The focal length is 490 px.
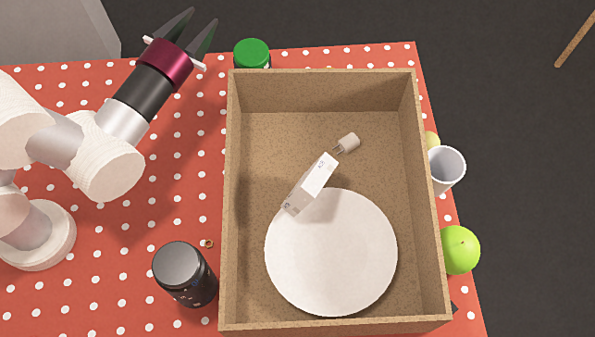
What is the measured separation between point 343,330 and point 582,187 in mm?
1529

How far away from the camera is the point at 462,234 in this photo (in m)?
0.716

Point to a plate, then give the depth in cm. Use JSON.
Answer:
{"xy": [331, 254], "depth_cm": 76.7}

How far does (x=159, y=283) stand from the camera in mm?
631

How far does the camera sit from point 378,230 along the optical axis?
0.774 meters

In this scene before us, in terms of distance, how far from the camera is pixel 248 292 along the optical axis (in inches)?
29.37

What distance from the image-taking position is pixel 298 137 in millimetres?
865

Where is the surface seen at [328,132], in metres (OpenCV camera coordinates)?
(0.056, -0.063, 0.869)

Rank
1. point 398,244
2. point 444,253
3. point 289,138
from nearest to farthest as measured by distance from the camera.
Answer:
1. point 444,253
2. point 398,244
3. point 289,138

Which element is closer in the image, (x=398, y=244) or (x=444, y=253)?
(x=444, y=253)

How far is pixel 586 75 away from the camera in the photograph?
2011 millimetres

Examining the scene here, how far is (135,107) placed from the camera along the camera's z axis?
2.112 ft

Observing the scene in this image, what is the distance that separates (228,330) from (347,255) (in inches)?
9.30

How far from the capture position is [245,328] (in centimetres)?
61.0

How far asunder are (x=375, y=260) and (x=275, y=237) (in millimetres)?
162

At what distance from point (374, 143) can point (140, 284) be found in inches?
17.65

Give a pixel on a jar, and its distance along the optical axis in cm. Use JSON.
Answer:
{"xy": [184, 274], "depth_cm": 61.7}

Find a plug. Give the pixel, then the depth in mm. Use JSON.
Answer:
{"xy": [348, 143], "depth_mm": 835}

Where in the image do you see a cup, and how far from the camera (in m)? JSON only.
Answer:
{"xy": [445, 168], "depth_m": 0.809}

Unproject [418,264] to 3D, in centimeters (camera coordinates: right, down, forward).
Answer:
(19.1, 15.1, 75.3)
